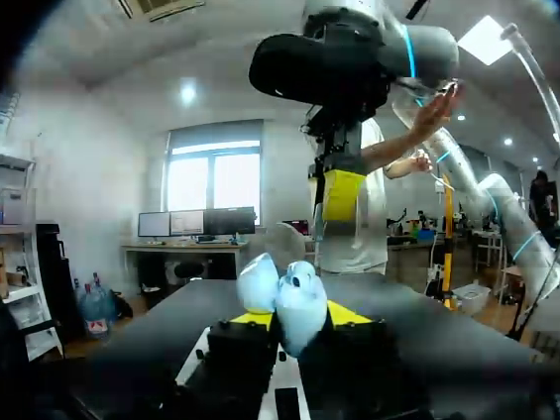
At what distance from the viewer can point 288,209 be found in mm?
2836

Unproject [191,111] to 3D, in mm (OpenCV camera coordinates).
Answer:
(-1263, -1392, 2521)

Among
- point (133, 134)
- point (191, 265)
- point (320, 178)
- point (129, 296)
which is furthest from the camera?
point (133, 134)

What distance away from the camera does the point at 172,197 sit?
2943mm

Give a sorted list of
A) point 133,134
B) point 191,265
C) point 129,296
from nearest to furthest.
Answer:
1. point 191,265
2. point 129,296
3. point 133,134

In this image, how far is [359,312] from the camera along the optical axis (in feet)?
1.220

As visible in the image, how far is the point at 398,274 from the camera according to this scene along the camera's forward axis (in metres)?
1.319

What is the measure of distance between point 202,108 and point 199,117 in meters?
0.227

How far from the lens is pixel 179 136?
2.971m

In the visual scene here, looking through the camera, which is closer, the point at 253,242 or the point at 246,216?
the point at 246,216

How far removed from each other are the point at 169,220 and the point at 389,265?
2.501m

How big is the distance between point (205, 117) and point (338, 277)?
9.532ft

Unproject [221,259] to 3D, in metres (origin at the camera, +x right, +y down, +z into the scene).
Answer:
(-0.644, 0.524, 2.170)

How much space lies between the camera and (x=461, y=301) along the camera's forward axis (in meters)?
1.008

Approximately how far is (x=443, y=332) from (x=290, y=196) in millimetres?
2661

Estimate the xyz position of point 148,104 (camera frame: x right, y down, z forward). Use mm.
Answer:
(-1803, -1437, 2133)

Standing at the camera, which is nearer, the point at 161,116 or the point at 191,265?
the point at 191,265

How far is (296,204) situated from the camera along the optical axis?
2.836 m

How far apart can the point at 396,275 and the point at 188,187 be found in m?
2.913

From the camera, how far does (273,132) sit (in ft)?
9.685

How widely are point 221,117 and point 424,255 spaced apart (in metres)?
3.018

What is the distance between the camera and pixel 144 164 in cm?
268.4

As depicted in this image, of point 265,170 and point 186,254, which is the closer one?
point 186,254
